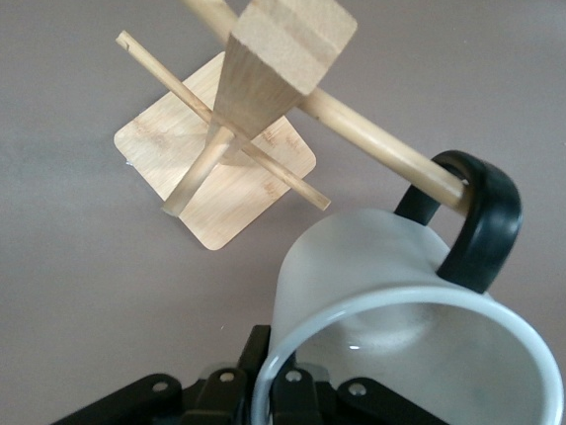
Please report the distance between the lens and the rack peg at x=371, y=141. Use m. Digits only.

0.130

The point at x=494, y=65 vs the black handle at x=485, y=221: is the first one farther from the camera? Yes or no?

Yes

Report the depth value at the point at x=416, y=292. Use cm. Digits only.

10.7

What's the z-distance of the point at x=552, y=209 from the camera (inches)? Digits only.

21.0

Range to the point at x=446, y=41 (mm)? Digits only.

483

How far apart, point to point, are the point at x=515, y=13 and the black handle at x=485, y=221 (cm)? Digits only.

54.6

